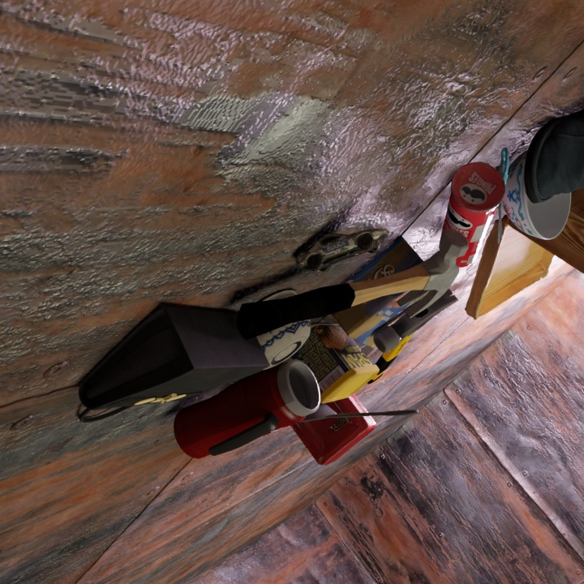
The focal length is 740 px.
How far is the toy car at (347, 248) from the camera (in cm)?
86.9
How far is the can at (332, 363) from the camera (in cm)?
119.2
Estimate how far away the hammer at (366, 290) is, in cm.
94.0
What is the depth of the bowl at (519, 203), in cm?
115.0
